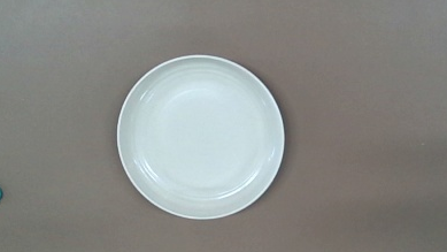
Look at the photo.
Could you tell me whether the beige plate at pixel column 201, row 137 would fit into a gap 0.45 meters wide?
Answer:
Yes.
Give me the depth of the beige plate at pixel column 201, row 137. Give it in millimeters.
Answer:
About 550 millimeters from the camera.
